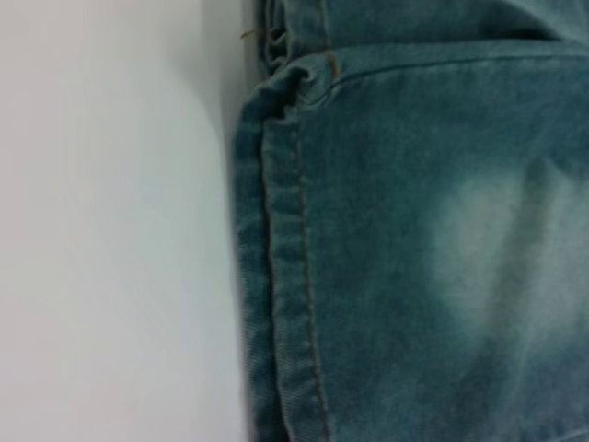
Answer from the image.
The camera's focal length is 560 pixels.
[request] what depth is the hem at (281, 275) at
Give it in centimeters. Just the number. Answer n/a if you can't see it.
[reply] 20.8
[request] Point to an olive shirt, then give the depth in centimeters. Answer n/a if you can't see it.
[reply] n/a
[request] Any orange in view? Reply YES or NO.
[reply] NO
